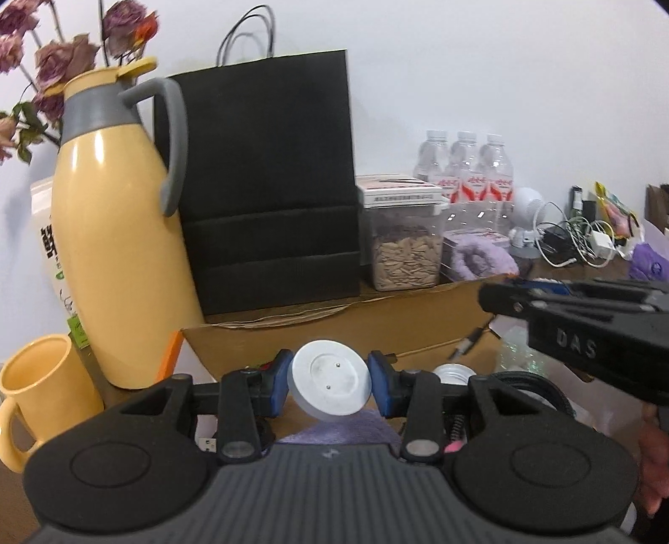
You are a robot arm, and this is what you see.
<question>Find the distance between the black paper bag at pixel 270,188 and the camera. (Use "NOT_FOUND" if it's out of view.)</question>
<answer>37.9 centimetres</answer>
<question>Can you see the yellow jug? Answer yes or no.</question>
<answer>yes</answer>
